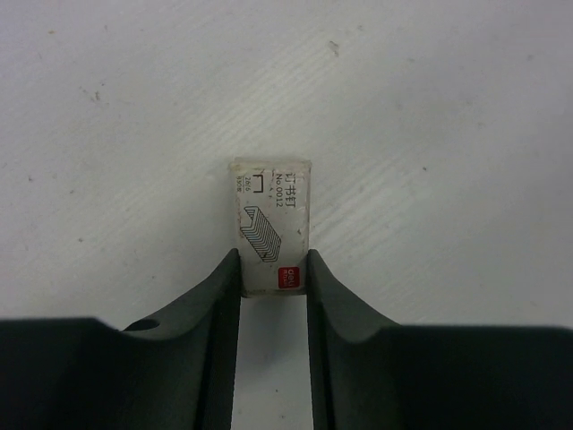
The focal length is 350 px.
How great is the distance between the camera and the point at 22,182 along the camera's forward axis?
0.140m

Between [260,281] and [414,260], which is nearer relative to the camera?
[260,281]

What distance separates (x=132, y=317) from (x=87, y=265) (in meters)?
0.029

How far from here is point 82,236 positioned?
5.74 inches

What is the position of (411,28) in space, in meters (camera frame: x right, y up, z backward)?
(0.053, 0.084, -0.154)

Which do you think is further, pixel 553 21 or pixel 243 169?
pixel 553 21

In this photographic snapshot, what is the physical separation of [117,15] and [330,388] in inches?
6.11

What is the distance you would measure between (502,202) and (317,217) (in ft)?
0.304

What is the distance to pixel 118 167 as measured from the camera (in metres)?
0.145

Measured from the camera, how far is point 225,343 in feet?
0.297

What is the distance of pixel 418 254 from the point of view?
166 mm

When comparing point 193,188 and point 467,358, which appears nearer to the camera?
point 467,358

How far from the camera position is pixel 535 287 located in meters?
0.177

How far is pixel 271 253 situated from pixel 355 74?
87mm

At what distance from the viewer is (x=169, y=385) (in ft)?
0.182

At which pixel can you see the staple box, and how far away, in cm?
[273,225], 13.5 cm

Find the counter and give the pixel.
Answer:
[430, 107]

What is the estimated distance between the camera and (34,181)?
0.141 meters

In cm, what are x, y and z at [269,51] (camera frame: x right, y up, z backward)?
(-0.9, 7.0, -14.7)
